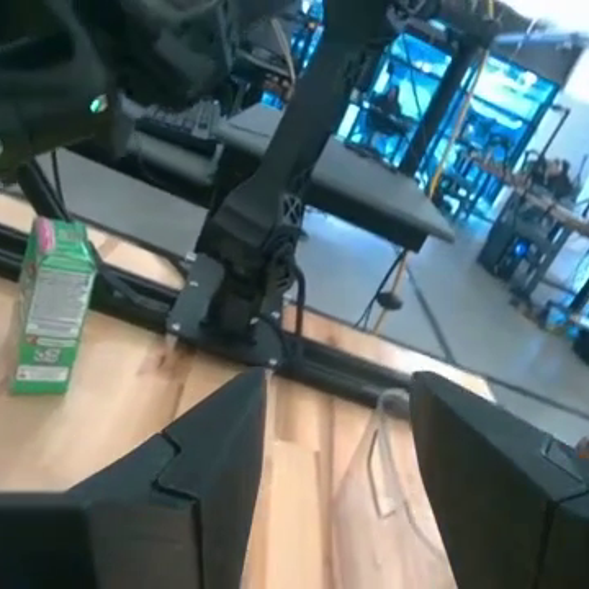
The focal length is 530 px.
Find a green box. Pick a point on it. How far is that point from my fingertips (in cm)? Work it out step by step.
Where the fingertips would meet: pixel (352, 387), depth ≈ 10.9 cm
Green box: pixel (51, 311), depth ≈ 38.4 cm
Forward = object depth − fingertip depth = 38.4 − 10.9 = 27.5 cm
Right of the fingertips ≈ -19.2 cm
Down from the fingertips ≈ -0.8 cm
Total distance = √(forward² + right² + down²) = √(27.5² + (-19.2)² + (-0.8)²) = 33.5 cm
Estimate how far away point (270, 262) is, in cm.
52.4
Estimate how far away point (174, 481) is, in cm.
6.2
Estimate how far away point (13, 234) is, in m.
0.577
